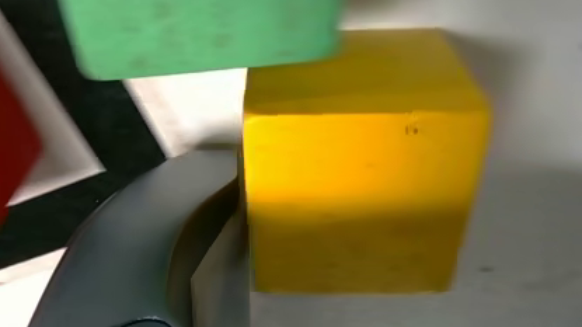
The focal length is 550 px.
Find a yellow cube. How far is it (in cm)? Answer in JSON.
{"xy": [368, 136], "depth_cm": 8.5}
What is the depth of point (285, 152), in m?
0.089
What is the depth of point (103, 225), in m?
0.096
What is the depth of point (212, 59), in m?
0.087
